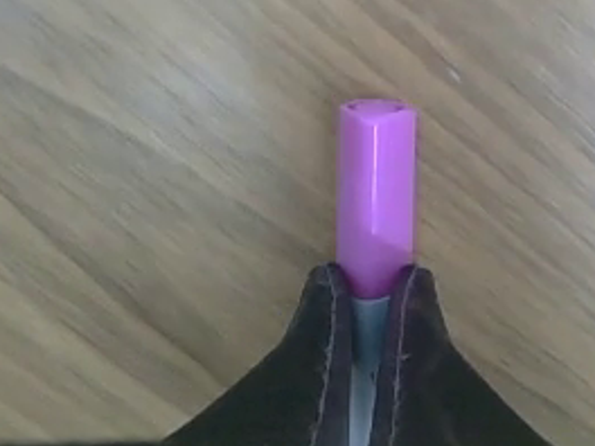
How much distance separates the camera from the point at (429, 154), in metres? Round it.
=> About 0.15 m.
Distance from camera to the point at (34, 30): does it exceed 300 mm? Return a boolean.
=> False
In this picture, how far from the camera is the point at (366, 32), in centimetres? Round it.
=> About 14 cm.
